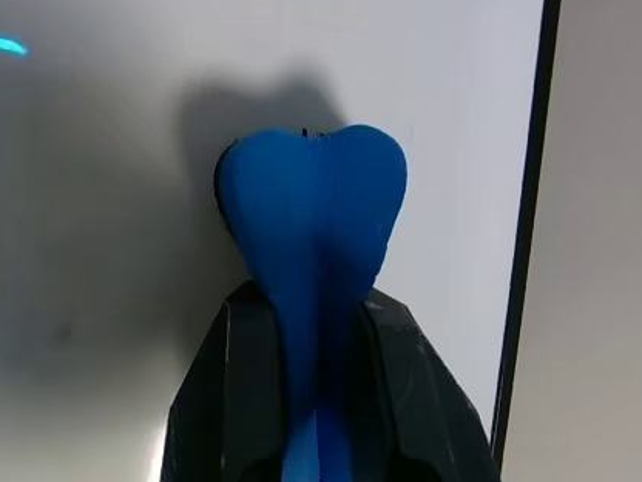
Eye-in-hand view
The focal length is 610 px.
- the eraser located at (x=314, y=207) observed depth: 4.4 inches
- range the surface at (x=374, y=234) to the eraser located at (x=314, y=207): 0.5 inches
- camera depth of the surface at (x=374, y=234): 4.5 inches
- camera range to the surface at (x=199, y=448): 3.1 inches
